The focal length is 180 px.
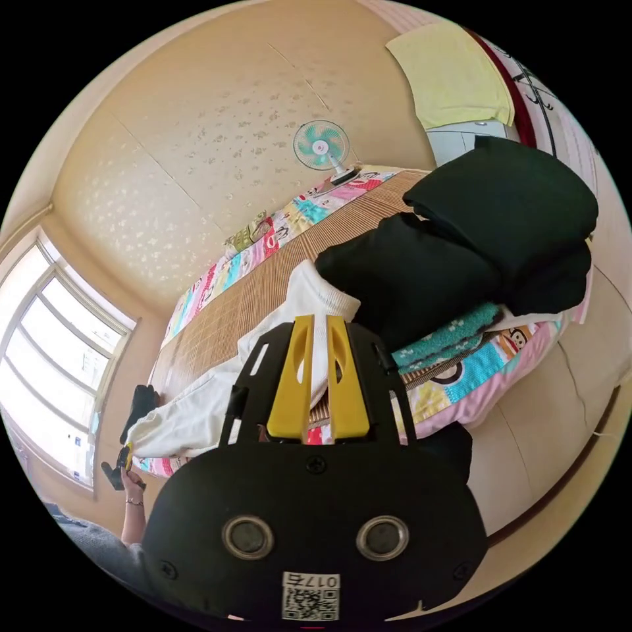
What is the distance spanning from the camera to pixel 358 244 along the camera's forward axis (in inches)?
14.41

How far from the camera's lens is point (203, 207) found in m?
1.259

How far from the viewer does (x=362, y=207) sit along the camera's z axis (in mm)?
732

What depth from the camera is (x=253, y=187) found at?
4.139ft

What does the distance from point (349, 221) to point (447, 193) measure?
54.4cm

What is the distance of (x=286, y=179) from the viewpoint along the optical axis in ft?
4.161

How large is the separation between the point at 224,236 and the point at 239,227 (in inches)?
6.83

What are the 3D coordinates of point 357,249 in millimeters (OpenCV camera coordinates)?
(87, -145, 352)

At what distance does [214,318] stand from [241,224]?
1.017 metres

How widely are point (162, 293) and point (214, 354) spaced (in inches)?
68.51

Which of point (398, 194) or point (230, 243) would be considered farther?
point (230, 243)

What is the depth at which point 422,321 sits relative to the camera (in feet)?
0.628

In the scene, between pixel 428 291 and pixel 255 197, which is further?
pixel 255 197

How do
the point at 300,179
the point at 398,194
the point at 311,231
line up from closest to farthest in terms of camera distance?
the point at 398,194 → the point at 311,231 → the point at 300,179

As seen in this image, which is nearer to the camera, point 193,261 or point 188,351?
point 188,351

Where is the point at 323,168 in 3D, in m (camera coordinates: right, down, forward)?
(0.071, -1.142, 1.107)

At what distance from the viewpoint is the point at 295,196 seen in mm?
1388

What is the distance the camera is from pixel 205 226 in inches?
54.28

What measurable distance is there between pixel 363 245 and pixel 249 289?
2.209ft

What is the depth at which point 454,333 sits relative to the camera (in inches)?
7.44

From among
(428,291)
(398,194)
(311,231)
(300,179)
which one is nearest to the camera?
(428,291)

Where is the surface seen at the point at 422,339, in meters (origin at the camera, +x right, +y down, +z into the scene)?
(0.138, 0.023, 0.211)

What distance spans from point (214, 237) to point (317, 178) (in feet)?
3.504
